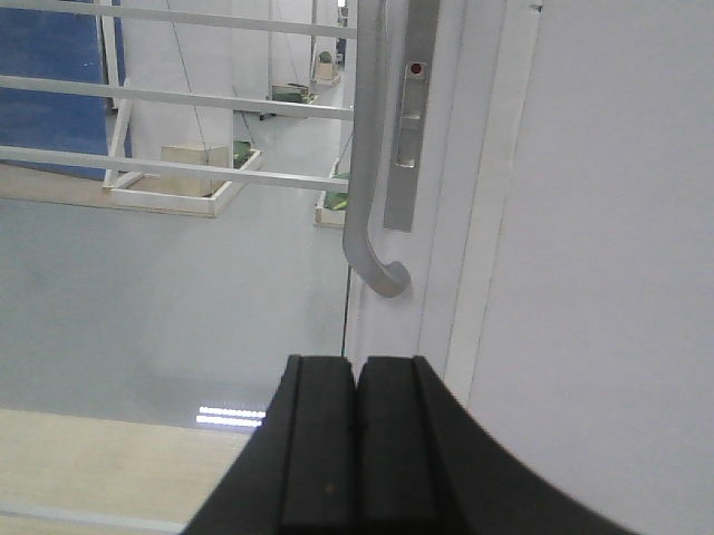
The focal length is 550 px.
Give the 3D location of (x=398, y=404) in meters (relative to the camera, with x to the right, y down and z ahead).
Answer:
(0.008, 0.028, 0.098)

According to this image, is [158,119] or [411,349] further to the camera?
[411,349]

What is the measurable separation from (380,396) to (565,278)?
0.49 m

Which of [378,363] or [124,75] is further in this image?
[124,75]

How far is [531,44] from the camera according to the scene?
0.46 metres

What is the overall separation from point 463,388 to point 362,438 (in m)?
0.53

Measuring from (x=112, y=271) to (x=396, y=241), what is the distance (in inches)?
11.58

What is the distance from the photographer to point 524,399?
593mm

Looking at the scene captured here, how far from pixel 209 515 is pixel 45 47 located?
534 mm

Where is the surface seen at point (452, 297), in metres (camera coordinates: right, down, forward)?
(0.099, 0.047, 0.545)

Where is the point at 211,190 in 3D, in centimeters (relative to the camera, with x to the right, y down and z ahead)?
(-13.4, -5.7, 52.6)

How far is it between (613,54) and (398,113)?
0.18 m

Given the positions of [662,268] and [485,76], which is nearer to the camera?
[485,76]

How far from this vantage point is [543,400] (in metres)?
0.59

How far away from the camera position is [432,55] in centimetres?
46.2

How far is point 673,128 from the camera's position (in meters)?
0.48

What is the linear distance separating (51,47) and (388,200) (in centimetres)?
32.6

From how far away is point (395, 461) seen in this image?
0.08 meters

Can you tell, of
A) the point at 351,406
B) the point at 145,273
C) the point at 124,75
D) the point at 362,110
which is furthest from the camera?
the point at 145,273

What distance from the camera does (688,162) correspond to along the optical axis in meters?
0.49

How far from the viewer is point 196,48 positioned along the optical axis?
479mm

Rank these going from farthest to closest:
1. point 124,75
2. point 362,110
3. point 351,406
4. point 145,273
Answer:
1. point 145,273
2. point 124,75
3. point 362,110
4. point 351,406

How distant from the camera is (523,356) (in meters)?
0.57
